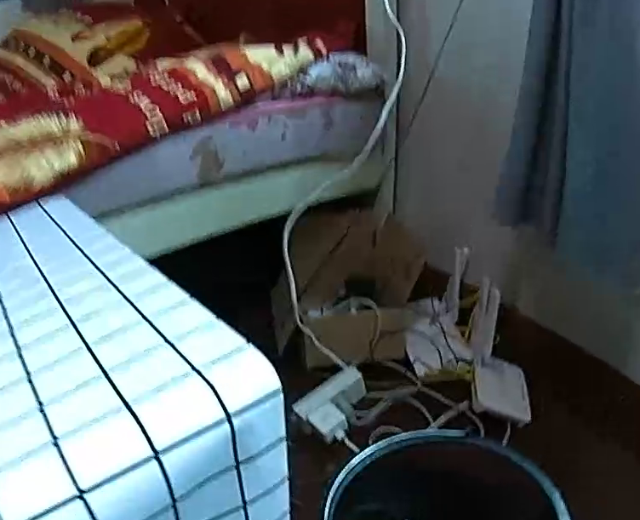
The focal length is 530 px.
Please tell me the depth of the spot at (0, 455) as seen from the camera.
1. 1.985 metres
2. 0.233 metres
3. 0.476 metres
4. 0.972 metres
2
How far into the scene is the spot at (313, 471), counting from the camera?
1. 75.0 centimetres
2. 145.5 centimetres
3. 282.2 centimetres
1
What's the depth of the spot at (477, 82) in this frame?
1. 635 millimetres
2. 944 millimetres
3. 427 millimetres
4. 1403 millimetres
2
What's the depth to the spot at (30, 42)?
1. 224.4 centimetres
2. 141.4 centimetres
2
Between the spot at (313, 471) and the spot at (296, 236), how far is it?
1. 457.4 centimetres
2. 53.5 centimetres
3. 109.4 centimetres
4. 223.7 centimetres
2
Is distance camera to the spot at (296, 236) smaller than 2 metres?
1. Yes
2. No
1
